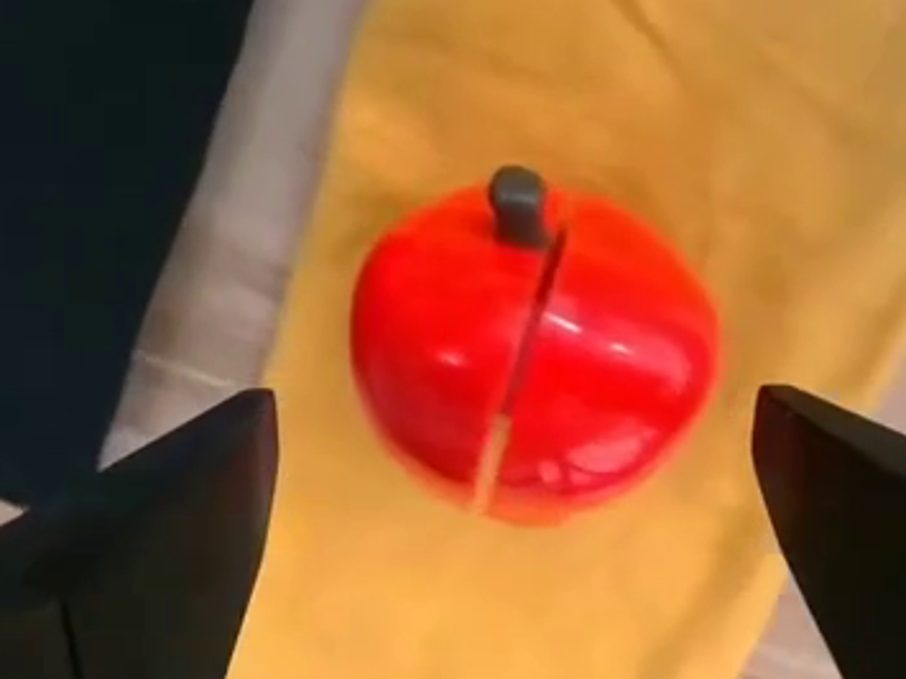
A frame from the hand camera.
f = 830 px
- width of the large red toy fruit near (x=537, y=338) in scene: 5.4 centimetres.
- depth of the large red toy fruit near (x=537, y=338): 11.8 centimetres.
